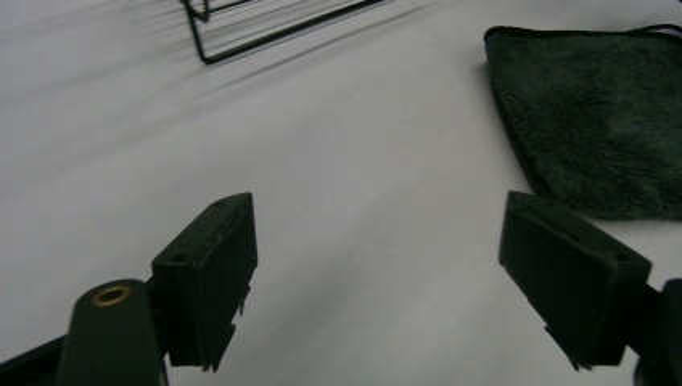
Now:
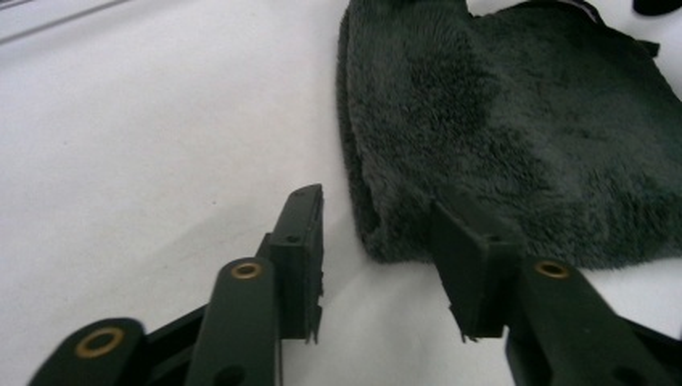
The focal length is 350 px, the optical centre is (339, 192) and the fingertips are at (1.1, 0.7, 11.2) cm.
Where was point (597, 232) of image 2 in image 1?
out of view
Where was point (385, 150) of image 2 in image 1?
[549, 120]
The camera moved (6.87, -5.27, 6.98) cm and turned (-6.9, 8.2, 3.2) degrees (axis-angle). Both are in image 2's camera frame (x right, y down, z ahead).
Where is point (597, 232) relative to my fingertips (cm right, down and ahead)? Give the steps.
In image 1: out of view, so can't triangulate
Depth by eye ≈ 12.3 cm
Right of the camera = (x − centre x) × depth / focal length = (597 − 339) × 12.3 / 350 = 9.1 cm
Down from the camera = (y − centre y) × depth / focal length = (232 − 192) × 12.3 / 350 = 1.4 cm
Offset = (right, down, depth) − fingertips = (9.1, 1.4, 12.3) − (1.1, 0.7, 11.2) = (8.0, 0.7, 1.1) cm
Is that point where the fingertips would close? no
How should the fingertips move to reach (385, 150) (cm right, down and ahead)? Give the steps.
In image 1: (549, 120)
Lens distortion: small
Without the rotation = (549, 120) rotated by (6.9, -8.2, -3.2) degrees = (486, 72)
Shift in x = 486 − 385 = 101 px
Pixels from centre = 486 − 339 = 147 px
Depth = (focal length × move right − pixels from centre × move ahead) / shift = (350 × 6.87 − 147 × 6.98) / 101 = (2404.5 − 1026.06) / 101 = 1378.44 / 101 = 13.6 cm
Right of the camera = (x − centre x) × depth / focal length = (385 − 339) × 13.6 / 350 = 1.8 cm
Down from the camera = (y − centre y) × depth / focal length = (150 − 192) × 13.6 / 350 = -1.6 cm
Offset = (right, down, depth) − fingertips = (1.8, -1.6, 13.6) − (1.1, 0.7, 11.2) = (0.7, -2.3, 2.4) cm
Is that point where the fingertips would close? no
